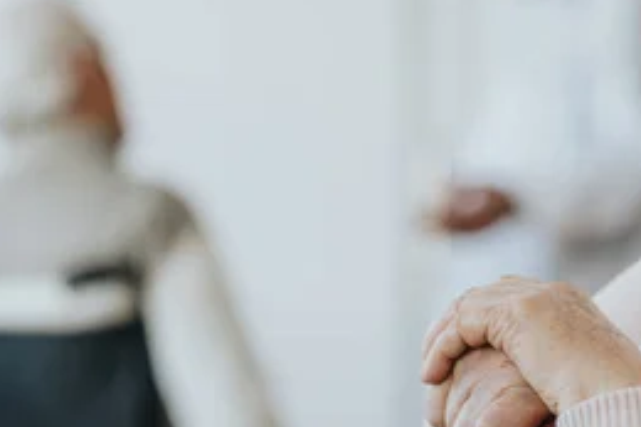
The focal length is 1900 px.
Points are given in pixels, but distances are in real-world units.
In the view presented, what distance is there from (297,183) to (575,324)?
6.18 ft

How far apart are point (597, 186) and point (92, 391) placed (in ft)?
2.37

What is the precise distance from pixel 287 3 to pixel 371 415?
0.61 meters

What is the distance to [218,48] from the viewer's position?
108 inches

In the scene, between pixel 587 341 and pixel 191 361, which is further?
pixel 191 361

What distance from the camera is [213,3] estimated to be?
275 cm

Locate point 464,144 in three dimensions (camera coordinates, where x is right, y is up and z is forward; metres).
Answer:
(0.21, 0.10, 2.77)

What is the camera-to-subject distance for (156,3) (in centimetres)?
272

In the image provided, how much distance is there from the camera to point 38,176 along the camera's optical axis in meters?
2.55

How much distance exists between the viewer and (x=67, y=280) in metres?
2.49

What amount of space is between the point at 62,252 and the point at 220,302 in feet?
0.81

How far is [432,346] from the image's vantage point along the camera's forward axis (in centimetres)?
94

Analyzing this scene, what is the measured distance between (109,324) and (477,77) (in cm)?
66

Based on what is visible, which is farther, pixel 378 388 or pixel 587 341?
pixel 378 388

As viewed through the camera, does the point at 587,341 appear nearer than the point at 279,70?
Yes

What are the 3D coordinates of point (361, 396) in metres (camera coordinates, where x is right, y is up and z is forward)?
(0.06, -0.27, 2.79)

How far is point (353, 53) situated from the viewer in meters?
2.80

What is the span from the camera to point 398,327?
281cm

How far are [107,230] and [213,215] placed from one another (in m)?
0.22

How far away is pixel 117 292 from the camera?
8.16 feet

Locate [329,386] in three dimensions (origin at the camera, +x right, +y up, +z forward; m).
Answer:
(0.01, -0.25, 2.77)
